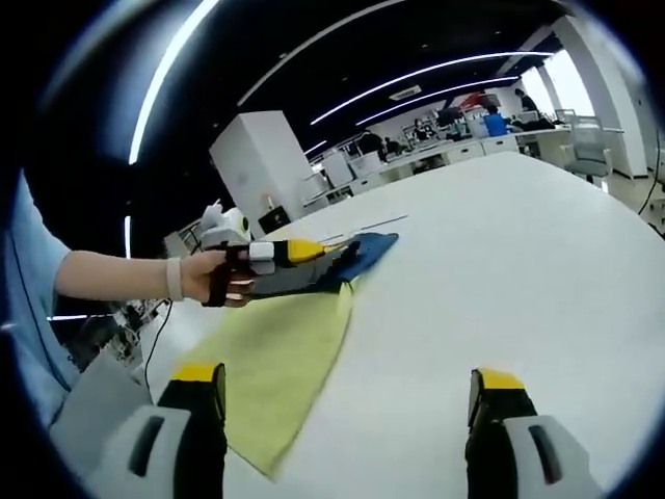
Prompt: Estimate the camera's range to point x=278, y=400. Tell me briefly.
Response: Roughly 16.3 centimeters.

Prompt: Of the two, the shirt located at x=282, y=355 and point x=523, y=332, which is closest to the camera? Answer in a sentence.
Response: That would be point x=523, y=332.

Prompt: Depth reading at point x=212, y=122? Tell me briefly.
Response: About 230.7 centimeters.

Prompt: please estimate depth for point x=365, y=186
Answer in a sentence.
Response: The depth is 234.5 centimeters.

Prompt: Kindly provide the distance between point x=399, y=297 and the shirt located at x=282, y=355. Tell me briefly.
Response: Somewhere around 14.4 centimeters.

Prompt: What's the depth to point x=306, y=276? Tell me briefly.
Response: Around 37.5 centimeters.

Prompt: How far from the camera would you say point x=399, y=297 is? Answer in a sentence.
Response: It's roughly 22.7 centimeters from the lens.

